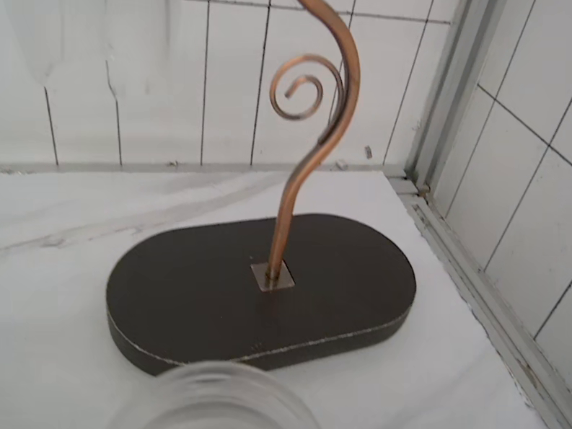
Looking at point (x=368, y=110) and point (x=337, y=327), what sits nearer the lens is point (x=337, y=327).
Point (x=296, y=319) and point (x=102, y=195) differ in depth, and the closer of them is point (x=296, y=319).
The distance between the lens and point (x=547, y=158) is 40.0cm.
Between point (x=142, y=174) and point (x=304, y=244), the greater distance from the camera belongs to point (x=142, y=174).
